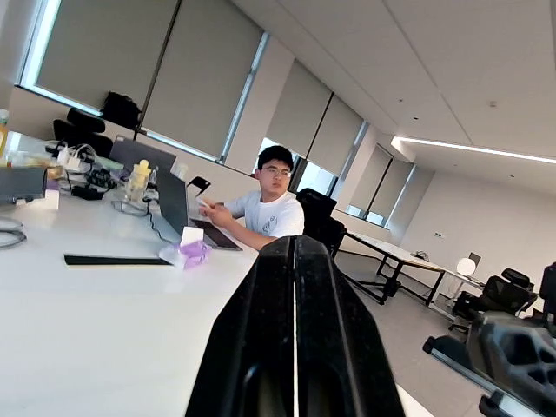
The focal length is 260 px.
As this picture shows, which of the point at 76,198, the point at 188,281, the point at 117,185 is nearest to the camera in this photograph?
the point at 188,281

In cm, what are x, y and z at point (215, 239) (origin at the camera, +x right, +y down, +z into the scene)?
(-30.3, 5.6, 109.6)

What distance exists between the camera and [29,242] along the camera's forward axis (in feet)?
1.946

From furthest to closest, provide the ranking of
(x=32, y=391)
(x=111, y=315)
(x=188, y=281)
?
(x=188, y=281)
(x=111, y=315)
(x=32, y=391)

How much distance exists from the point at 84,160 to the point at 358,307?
1549 mm

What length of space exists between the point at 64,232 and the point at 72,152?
29.15 inches

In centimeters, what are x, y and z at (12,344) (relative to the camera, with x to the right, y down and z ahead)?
(-38.0, 16.4, 35.7)

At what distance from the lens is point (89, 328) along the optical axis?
17.38 inches

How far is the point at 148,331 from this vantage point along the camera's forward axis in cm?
49.0

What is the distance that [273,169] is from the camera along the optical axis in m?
1.351

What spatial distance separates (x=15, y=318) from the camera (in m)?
0.398

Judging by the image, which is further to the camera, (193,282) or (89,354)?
(193,282)

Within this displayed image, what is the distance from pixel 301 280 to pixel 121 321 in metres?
0.546

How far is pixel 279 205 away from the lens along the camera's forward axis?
1.415m

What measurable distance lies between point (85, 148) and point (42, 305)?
1104 mm

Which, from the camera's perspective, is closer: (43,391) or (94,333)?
(43,391)

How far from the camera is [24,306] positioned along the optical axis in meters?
0.426

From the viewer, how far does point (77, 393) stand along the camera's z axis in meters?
0.336

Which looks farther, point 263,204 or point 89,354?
point 263,204

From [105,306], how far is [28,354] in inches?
5.99

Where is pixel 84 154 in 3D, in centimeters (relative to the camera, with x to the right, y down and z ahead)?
(-95.6, -33.8, 124.4)

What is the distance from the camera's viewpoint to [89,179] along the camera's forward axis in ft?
3.654

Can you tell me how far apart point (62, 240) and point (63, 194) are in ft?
1.238
